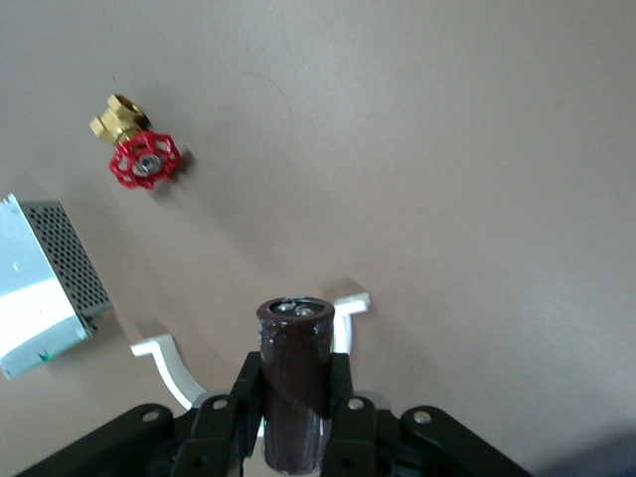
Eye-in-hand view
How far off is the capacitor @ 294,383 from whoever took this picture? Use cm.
Around 13.8cm
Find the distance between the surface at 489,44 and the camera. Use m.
Around 0.257m
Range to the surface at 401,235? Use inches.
Around 11.2in
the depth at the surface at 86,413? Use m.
Around 0.362m
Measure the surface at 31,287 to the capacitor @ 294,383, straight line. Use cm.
Around 28.6cm
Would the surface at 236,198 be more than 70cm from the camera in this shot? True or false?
False
